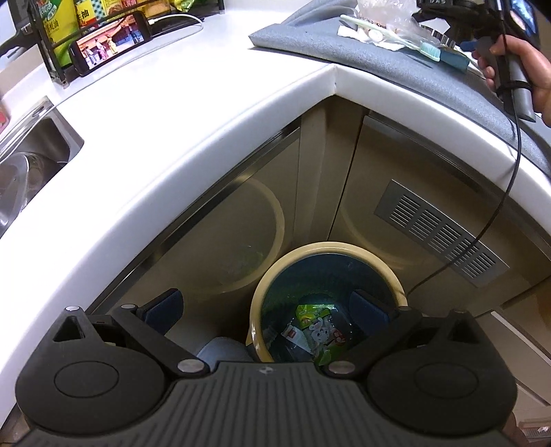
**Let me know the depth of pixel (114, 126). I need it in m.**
The z-distance from the camera to pixel (114, 126) is 0.196 meters.

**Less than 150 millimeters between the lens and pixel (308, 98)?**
no

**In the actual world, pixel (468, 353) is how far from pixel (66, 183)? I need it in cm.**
A straight line from pixel (468, 353) to pixel (66, 183) would be 26.0 centimeters long.

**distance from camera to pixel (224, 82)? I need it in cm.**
From where the picture was taken, pixel (224, 82) is about 21.8 centimeters away.

